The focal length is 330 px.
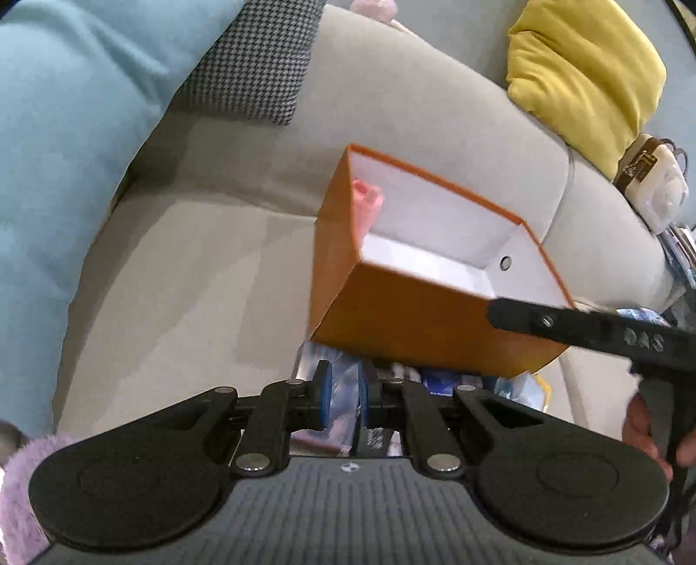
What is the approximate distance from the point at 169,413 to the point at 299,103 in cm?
37.9

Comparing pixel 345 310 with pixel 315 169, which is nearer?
pixel 345 310

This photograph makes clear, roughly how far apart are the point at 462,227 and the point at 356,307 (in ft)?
0.850

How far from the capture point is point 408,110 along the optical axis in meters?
0.376

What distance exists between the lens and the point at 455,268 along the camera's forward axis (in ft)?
1.513

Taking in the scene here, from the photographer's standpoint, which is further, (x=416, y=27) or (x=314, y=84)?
(x=416, y=27)

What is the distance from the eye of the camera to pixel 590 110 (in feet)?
1.315

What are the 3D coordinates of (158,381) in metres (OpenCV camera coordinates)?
(-0.153, 0.074, 0.217)

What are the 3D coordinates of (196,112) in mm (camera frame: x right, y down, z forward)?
(-184, -210, 310)

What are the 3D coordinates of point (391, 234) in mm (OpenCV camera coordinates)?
(55, -74, 429)

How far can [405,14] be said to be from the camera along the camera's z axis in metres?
0.406

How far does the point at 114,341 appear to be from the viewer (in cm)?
21.8

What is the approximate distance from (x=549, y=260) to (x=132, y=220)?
0.514 metres

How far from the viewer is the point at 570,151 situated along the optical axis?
1.584ft

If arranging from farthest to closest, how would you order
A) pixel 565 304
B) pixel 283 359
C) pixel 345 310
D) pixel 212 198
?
pixel 212 198
pixel 565 304
pixel 283 359
pixel 345 310

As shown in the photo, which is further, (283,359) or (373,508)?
(283,359)

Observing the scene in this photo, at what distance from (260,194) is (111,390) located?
0.298 m

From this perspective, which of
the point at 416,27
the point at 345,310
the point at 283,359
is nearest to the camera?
the point at 345,310

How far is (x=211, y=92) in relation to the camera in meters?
0.272

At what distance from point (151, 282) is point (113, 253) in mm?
65

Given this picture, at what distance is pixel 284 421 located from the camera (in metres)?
0.077

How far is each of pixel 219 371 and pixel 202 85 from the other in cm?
28.7

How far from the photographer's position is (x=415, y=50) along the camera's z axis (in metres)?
0.346
